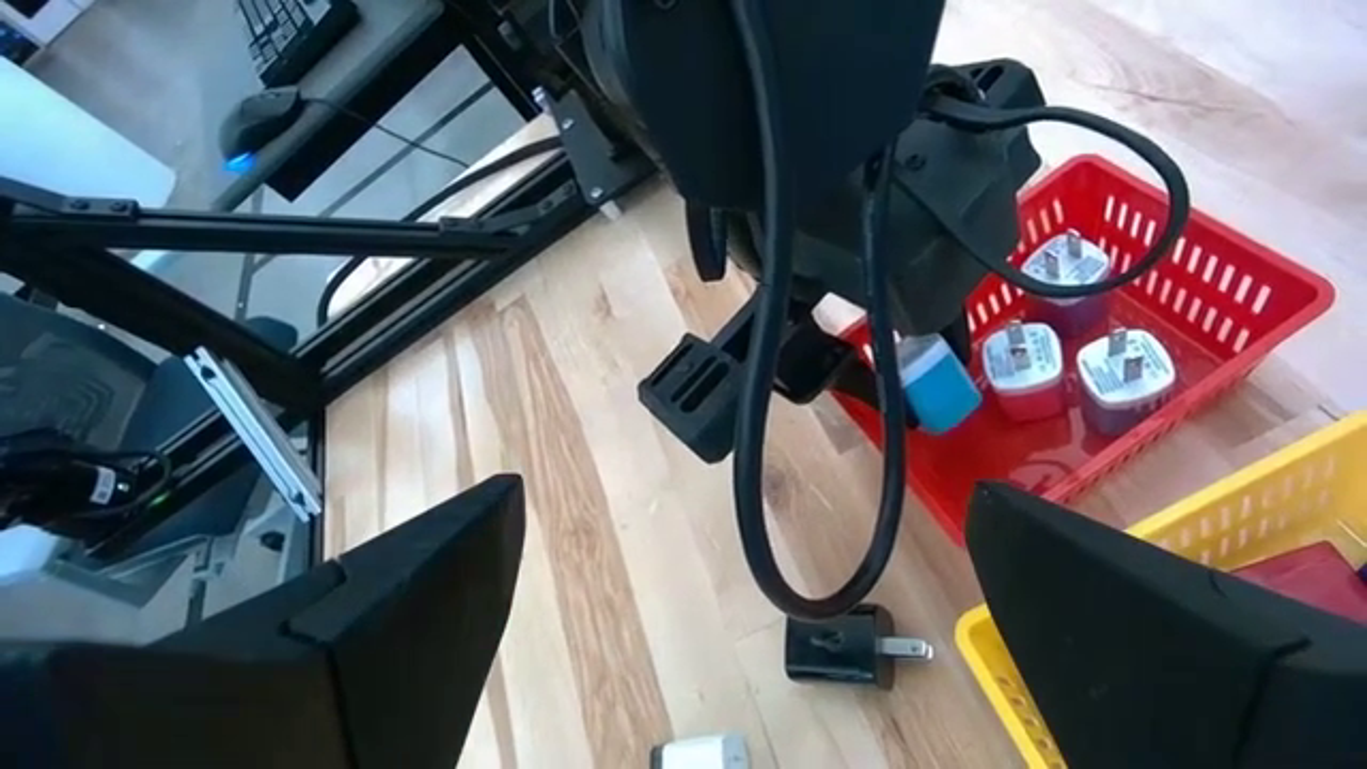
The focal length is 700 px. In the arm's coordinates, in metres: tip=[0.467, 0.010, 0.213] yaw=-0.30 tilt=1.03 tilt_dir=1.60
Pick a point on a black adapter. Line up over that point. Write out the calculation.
Black adapter: pixel (849, 644)
Where the gripper would land: (978, 710)
Gap right in the image ~ -0.040 m
Gap up in the image ~ 0.023 m
Image right, in the arm's axes = (cos(yaw), sin(yaw)) = (cos(-0.30), sin(-0.30)) = (0.955, -0.296)
Image up, in the arm's axes = (-sin(yaw), cos(yaw)) = (0.296, 0.955)
Move = gap right * image right + gap up * image up = -0.040 * (0.955, -0.296) + 0.023 * (0.296, 0.955) = (-0.031, 0.034) m
Target = tip + move = (0.467, 0.010) + (-0.031, 0.034) = (0.436, 0.044) m
Distance to move = sqrt((-0.031)**2 + 0.034**2) = 0.046 m
Lined up before the move (within 0.02 m)? 0.046 >= 0.02, so no
